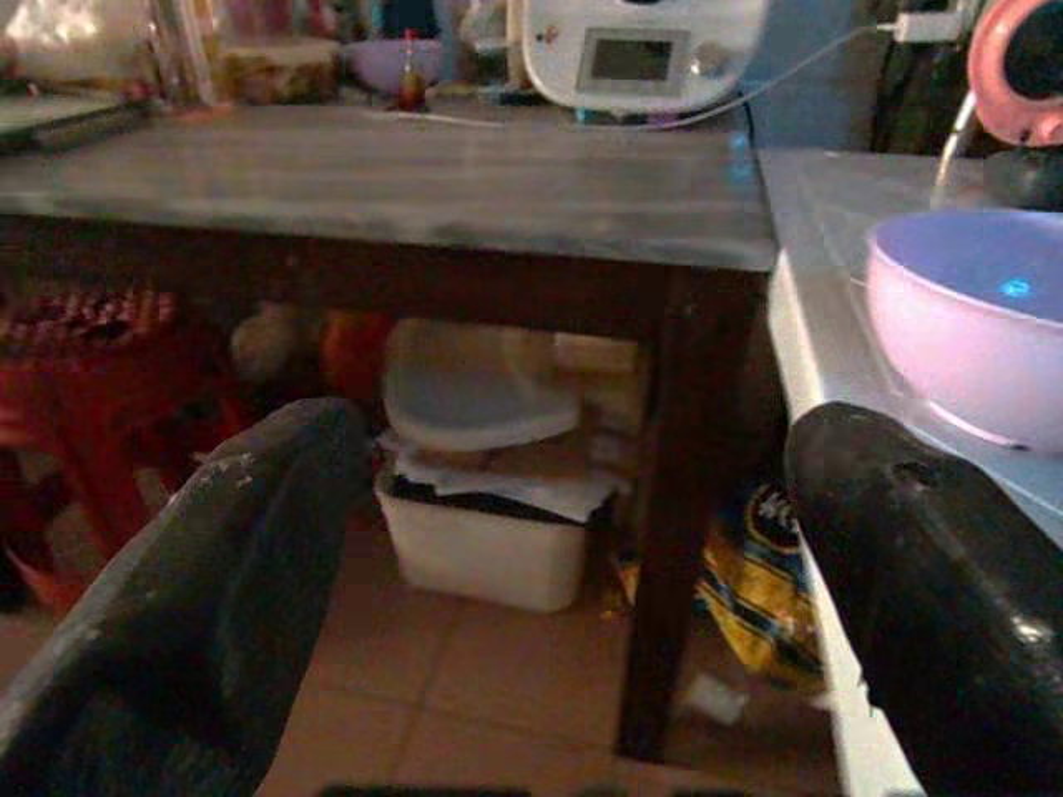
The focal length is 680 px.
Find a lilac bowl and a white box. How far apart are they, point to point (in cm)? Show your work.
Lilac bowl: pixel (969, 352), depth ≈ 22.6 cm
White box: pixel (462, 552), depth ≈ 96.3 cm
Gap in the image plane ≈ 35.1 cm
Depth gap = 96.3 - 22.6 = 73.7 cm
Total distance = sqrt(gap in the image plane^2 + depth gap^2) = sqrt(35.1^2 + 73.7^2) = 81.6 cm
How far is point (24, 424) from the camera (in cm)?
81.1
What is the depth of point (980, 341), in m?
0.220
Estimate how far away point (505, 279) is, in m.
0.500
